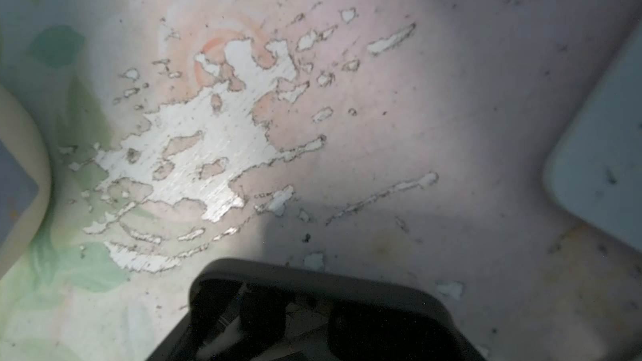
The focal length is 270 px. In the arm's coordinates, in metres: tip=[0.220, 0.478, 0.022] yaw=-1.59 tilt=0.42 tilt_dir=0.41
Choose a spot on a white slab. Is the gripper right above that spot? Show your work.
White slab: pixel (622, 141)
Where the gripper would land: (308, 300)
Offset right in the image ≈ 0.092 m
Offset up in the image ≈ 0.057 m
Image right, in the arm's axes = (cos(yaw), sin(yaw)) = (cos(-1.59), sin(-1.59)) = (-0.019, -1.000)
Image up, in the arm's axes = (-sin(yaw), cos(yaw)) = (1.000, -0.019)
Move = offset right × image right + offset up × image up = 0.092 × (-0.019, -1.000) + 0.057 × (1.000, -0.019) = (0.055, -0.093) m
Goal = tip + move = (0.220, 0.478) + (0.055, -0.093) = (0.275, 0.385) m
Distance to move = √(0.055² + (-0.093)²) = 0.108 m
Lined up (within 0.02 m)? 0.108 ≥ 0.02, so no
